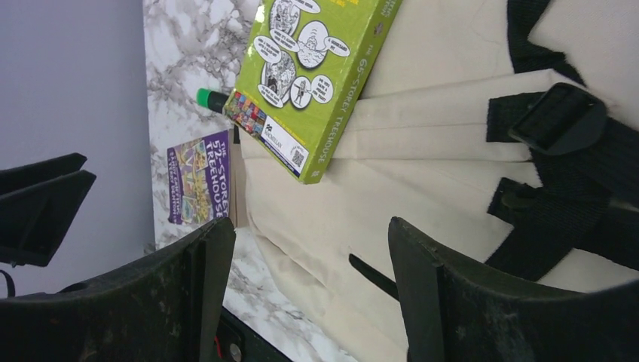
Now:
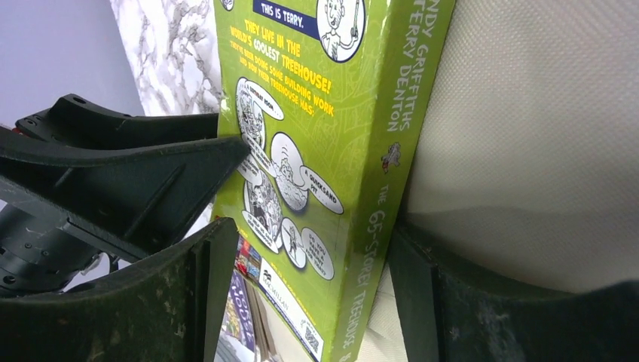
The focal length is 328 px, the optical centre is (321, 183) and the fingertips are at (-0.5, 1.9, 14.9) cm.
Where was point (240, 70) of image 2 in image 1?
out of view
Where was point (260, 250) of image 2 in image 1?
[266, 110]
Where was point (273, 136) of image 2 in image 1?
[306, 24]
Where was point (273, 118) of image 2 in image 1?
[309, 13]
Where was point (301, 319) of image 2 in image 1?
[291, 148]
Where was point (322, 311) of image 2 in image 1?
[314, 129]
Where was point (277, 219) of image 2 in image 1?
[289, 81]
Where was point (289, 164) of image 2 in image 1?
[315, 39]
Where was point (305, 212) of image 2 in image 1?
[320, 65]
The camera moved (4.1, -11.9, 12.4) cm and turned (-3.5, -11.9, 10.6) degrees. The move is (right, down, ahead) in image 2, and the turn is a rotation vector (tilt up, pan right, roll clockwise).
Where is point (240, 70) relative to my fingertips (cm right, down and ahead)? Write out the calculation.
In image 1: out of view, so can't triangulate
Depth: about 15.7 cm
Right of the camera = (x - centre x) * depth / focal length = (240 - 321) * 15.7 / 328 = -3.9 cm
Down from the camera = (y - centre y) * depth / focal length = (70 - 183) * 15.7 / 328 = -5.4 cm
From the fingertips = (right, down, depth) - fingertips = (-3.9, -5.4, 15.7) - (-0.5, 1.9, 14.9) = (-3.4, -7.3, 0.8) cm
If I closed now, would that point be between the fingertips? no
